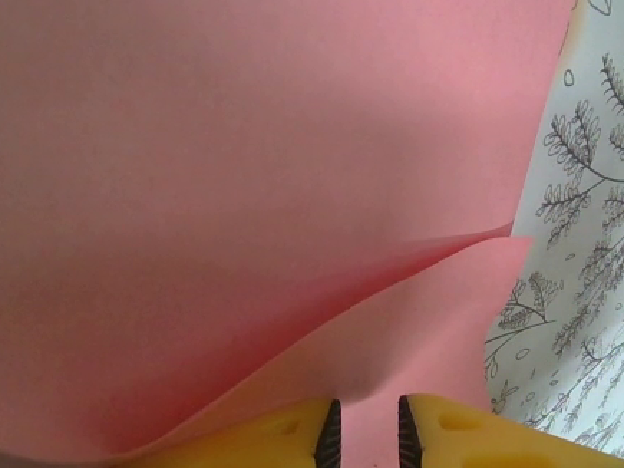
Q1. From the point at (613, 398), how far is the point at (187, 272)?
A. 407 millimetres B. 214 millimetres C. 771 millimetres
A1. B.

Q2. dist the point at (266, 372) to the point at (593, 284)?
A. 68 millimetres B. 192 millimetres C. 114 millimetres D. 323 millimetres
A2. C.

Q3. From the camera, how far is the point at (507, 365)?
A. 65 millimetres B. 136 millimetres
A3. B.

